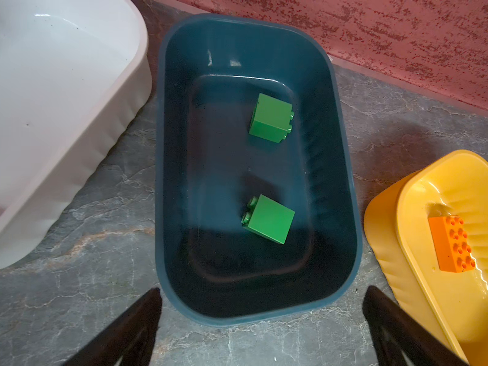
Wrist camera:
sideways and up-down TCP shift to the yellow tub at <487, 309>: 29.8 centimeters to the right, 17.4 centimeters down
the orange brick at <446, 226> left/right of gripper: Right
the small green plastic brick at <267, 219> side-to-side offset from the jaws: 0.7 centimeters to the right
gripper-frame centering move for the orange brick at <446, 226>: 23.5 centimeters to the right, 7.6 centimeters down
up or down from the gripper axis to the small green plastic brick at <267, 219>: Down
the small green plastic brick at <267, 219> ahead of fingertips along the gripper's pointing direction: 9.8 centimeters
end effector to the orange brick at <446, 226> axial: 14.4 centimeters
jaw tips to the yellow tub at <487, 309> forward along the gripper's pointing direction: 10.6 centimeters
